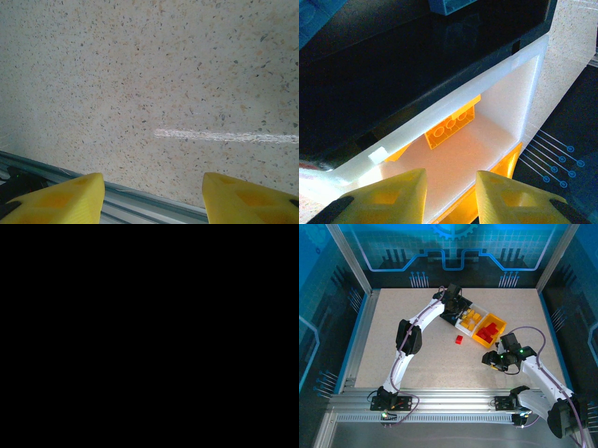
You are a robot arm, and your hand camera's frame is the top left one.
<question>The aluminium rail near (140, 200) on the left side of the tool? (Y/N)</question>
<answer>Y</answer>
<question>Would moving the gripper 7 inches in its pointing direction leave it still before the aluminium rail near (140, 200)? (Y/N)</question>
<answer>N</answer>
